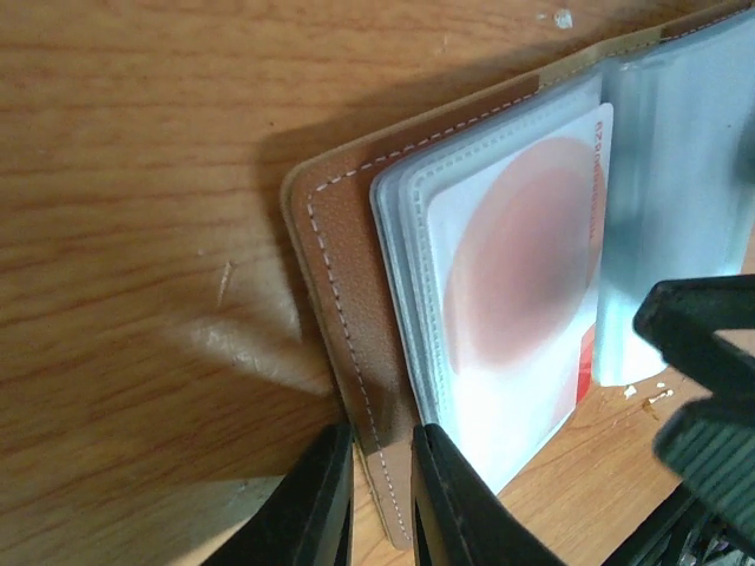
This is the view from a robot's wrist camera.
As viewed from the wrist camera, by how much is the card holder at column 334, row 229 above or below the gripper's line, in m?
Answer: Up by 0.049 metres.
How far left/right must the TCP travel to sit in line with the card holder at column 334, row 229, in m?
Answer: Left by 0.007 metres.
